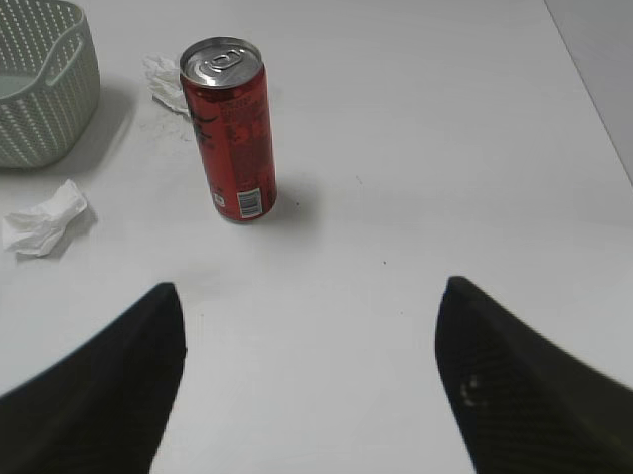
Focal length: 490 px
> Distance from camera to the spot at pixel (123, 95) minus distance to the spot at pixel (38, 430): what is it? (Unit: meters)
0.448
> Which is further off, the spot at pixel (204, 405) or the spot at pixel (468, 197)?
spot at pixel (468, 197)
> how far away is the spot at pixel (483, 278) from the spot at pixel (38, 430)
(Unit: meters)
0.356
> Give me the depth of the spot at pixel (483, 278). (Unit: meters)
0.381
